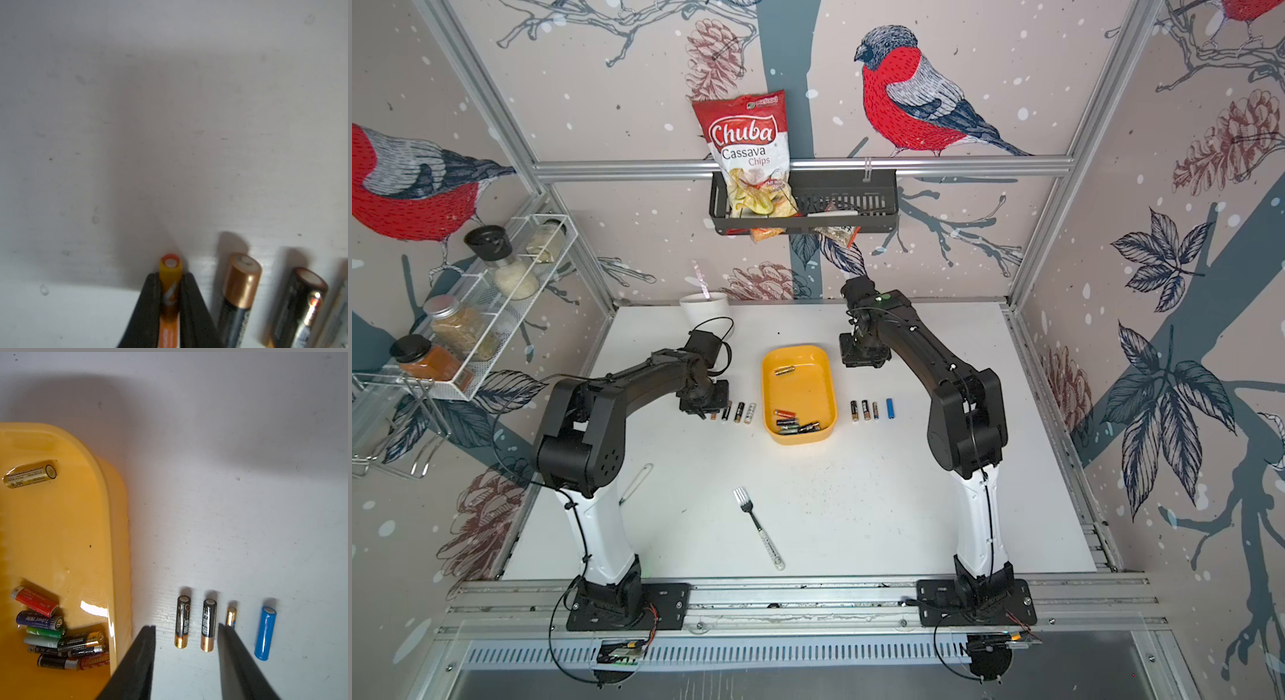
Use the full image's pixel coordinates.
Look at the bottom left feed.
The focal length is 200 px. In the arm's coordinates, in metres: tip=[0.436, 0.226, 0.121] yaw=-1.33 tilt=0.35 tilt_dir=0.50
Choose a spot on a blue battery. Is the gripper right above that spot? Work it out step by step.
Blue battery: pixel (265, 632)
Spot straight below the gripper: (193, 564)
Error right in the picture ≈ 0.072 m
Error up in the picture ≈ -0.058 m
Picture right, in the arm's axes = (cos(yaw), sin(yaw)) = (cos(-1.33), sin(-1.33)) = (0.238, -0.971)
Picture up, in the arm's axes = (-sin(yaw), cos(yaw)) = (0.971, 0.238)
Move = error right * picture right + error up * picture up = 0.072 * (0.238, -0.971) + (-0.058) * (0.971, 0.238) = (-0.039, -0.084) m
New position = tip + move = (0.436, 0.226) + (-0.039, -0.084) = (0.397, 0.142) m
Distance to move = sqrt((-0.039)^2 + (-0.084)^2) = 0.093 m
Lined up (within 0.02 m)? 0.093 >= 0.02, so no
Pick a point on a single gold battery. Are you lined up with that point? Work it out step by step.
Single gold battery: pixel (29, 474)
Spot straight below the gripper: (193, 564)
Error right in the picture ≈ -0.160 m
Error up in the picture ≈ 0.083 m
Picture right, in the arm's axes = (cos(yaw), sin(yaw)) = (cos(-1.33), sin(-1.33)) = (0.238, -0.971)
Picture up, in the arm's axes = (-sin(yaw), cos(yaw)) = (0.971, 0.238)
Move = error right * picture right + error up * picture up = -0.160 * (0.238, -0.971) + 0.083 * (0.971, 0.238) = (0.043, 0.175) m
New position = tip + move = (0.436, 0.226) + (0.043, 0.175) = (0.479, 0.401) m
Distance to move = sqrt(0.043^2 + 0.175^2) = 0.180 m
Lined up (within 0.02 m)? 0.180 >= 0.02, so no
